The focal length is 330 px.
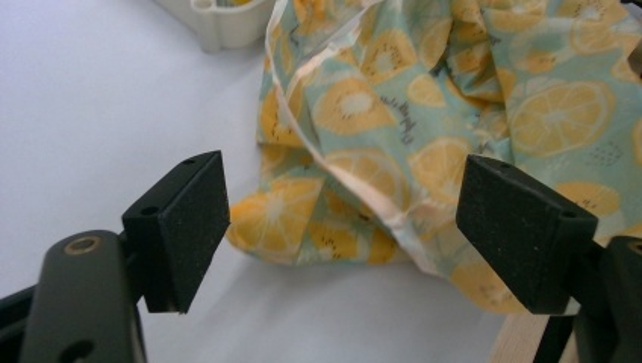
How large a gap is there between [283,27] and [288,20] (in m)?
0.011

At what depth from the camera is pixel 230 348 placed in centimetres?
16.6

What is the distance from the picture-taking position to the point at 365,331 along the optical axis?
0.176 metres

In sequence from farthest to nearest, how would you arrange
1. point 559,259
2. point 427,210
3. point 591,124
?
point 591,124 → point 427,210 → point 559,259

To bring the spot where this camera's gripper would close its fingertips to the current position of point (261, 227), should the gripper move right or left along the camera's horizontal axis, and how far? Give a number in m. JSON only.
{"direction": "left", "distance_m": 0.031}

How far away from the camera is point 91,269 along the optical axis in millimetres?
62

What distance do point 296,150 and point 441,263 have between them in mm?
93

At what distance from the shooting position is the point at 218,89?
243 mm

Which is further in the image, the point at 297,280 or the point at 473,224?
the point at 297,280

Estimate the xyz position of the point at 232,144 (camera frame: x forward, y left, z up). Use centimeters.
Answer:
(22.1, 6.0, 2.5)

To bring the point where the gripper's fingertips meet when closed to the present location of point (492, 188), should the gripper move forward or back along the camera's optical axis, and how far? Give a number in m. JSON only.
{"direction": "back", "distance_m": 0.018}

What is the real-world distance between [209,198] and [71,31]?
25.2 cm

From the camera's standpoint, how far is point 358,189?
0.133 metres

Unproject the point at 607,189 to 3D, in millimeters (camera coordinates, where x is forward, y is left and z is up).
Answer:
(150, -132, -4)

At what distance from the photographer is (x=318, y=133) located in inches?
6.15

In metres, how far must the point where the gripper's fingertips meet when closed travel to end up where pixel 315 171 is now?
0.052

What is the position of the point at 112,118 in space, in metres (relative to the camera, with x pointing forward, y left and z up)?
(0.218, 0.139, 0.042)

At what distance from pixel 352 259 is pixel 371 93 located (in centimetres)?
8.8

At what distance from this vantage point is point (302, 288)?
18.3 centimetres

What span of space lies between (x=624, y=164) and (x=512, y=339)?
0.107 metres

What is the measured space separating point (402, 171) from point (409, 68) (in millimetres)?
97

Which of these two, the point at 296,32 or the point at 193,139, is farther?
the point at 296,32

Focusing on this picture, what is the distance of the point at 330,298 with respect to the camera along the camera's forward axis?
0.599 ft

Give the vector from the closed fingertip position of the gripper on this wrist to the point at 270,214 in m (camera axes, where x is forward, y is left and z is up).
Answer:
(0.036, 0.027, -0.019)

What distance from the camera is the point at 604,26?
0.689ft

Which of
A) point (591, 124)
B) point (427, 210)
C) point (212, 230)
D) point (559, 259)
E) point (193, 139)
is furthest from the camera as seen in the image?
point (193, 139)

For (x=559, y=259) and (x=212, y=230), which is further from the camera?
(x=212, y=230)
